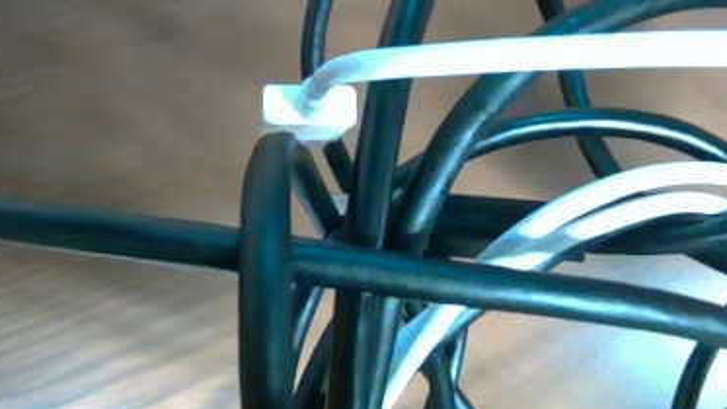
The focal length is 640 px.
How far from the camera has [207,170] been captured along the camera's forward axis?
26.3cm

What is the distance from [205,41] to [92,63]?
4.9cm

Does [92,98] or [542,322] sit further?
[542,322]

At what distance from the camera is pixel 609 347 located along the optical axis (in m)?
0.369

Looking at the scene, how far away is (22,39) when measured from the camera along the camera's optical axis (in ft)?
0.768

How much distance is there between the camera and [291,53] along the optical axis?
0.294 meters

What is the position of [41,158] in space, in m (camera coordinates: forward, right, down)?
(0.230, -0.121, -0.017)

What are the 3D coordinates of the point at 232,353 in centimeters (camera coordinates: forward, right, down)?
(25.4, -5.4, 6.1)

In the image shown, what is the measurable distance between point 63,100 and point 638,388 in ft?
1.124

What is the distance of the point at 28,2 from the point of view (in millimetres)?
238

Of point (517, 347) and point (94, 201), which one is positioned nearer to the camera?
point (94, 201)

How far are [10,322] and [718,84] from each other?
1.565ft

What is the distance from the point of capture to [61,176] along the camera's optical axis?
0.763ft

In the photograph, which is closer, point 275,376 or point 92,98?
point 275,376

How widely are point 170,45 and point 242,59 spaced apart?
32mm

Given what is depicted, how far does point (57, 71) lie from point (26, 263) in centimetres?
7.5

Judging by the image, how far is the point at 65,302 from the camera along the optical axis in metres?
0.225

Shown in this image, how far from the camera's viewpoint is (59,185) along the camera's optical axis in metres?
0.231

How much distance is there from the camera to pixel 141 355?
236mm

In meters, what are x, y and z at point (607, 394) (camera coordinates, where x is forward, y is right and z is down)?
(0.361, 0.137, 0.108)

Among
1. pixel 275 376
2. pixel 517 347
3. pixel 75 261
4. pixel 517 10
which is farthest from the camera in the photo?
pixel 517 10

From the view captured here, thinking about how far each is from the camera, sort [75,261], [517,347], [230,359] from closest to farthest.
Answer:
[75,261] < [230,359] < [517,347]

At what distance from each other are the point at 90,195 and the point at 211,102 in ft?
0.214
